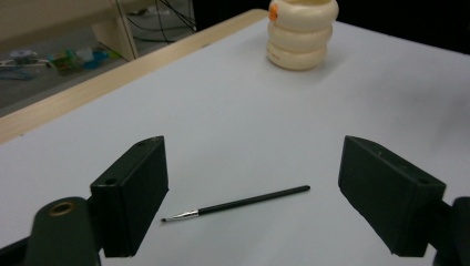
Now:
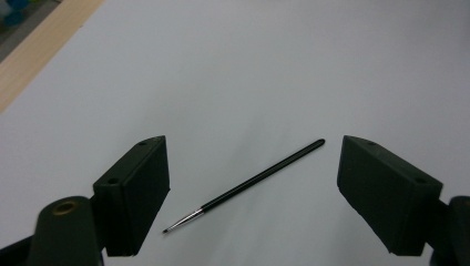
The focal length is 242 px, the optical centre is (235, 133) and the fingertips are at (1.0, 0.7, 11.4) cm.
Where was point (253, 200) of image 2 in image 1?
[247, 216]
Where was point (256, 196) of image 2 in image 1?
[249, 214]
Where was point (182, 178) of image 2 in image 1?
[182, 187]
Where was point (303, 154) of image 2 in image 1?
[291, 192]
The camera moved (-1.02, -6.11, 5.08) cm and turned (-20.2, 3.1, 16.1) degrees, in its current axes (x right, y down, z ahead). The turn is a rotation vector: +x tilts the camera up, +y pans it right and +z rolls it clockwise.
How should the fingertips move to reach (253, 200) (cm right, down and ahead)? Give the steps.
Match in image 1: (247, 216)
Lens distortion: small
Without the rotation = (247, 216) rotated by (20.2, -3.1, -16.1) degrees = (243, 124)
Parallax in y = 124 − 200 = -76 px
Pixels from centre = 124 − 133 = -9 px
Depth = (focal length × move down − pixels from centre × move ahead) / parallax = (242 × (-6.11) − (-9) × 5.08) / (-76) = (-1478.62 − (-45.72)) / (-76) = -1432.9 / (-76) = 18.9 cm
Right of the camera = (x − centre x) × depth / focal length = (253 − 235) × 18.9 / 242 = 1.4 cm
Down from the camera = (y − centre y) × depth / focal length = (200 − 133) × 18.9 / 242 = 5.2 cm
Offset = (right, down, depth) − fingertips = (1.4, 5.2, 18.9) − (1.0, 0.7, 11.4) = (0.4, 4.5, 7.5) cm
Between the fingers? no
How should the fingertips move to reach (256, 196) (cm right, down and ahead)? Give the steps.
Match in image 1: (249, 214)
Lens distortion: small
Without the rotation = (249, 214) rotated by (20.2, -3.1, -16.1) degrees = (245, 122)
Parallax in y = 122 − 196 = -74 px
Pixels from centre = 122 − 133 = -11 px
Depth = (focal length × move down − pixels from centre × move ahead) / parallax = (242 × (-6.11) − (-11) × 5.08) / (-74) = (-1478.62 − (-55.88)) / (-74) = -1422.74 / (-74) = 19.2 cm
Right of the camera = (x − centre x) × depth / focal length = (256 − 235) × 19.2 / 242 = 1.7 cm
Down from the camera = (y − centre y) × depth / focal length = (196 − 133) × 19.2 / 242 = 5.0 cm
Offset = (right, down, depth) − fingertips = (1.7, 5.0, 19.2) − (1.0, 0.7, 11.4) = (0.7, 4.3, 7.8) cm
Between the fingers? no
